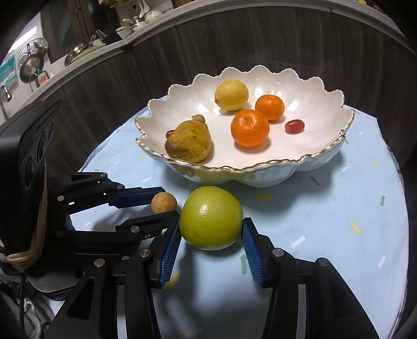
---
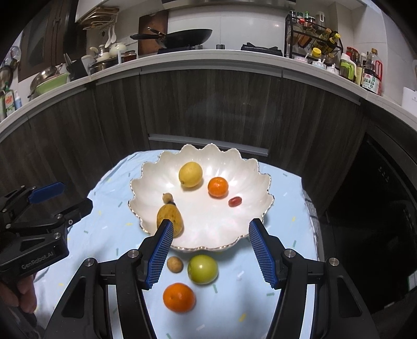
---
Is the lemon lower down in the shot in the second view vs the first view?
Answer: Yes
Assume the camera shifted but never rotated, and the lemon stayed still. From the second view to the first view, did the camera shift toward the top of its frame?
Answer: No
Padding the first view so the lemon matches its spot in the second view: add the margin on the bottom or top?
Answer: Top
